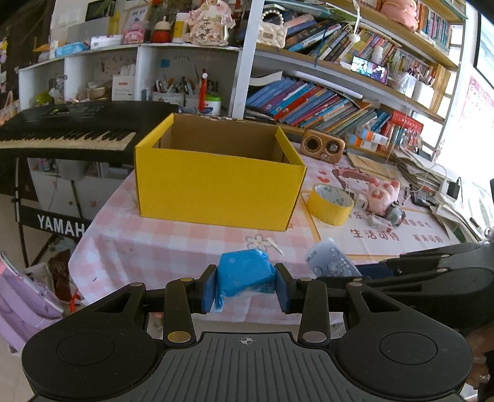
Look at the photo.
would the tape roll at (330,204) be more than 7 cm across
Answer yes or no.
yes
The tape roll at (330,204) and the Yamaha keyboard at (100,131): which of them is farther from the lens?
The Yamaha keyboard.
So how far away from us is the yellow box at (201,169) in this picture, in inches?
I'd say 11.9 in.
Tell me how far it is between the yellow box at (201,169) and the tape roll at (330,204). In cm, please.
About 24.2 cm.
